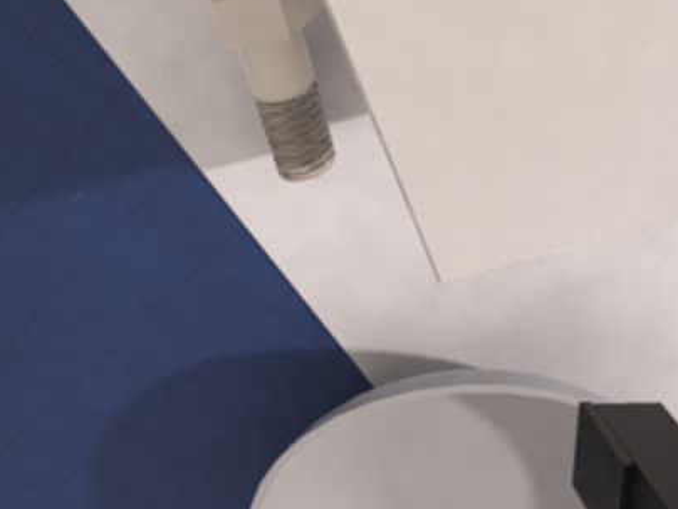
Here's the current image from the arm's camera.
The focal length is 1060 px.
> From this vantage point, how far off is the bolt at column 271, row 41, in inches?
9.4
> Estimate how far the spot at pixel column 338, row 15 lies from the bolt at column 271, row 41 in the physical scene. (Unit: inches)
2.5
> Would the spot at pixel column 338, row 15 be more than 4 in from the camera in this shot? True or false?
true
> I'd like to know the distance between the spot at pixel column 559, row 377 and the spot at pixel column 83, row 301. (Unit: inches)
5.9
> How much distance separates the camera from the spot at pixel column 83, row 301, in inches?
12.7
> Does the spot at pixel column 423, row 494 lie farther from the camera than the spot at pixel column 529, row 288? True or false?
true
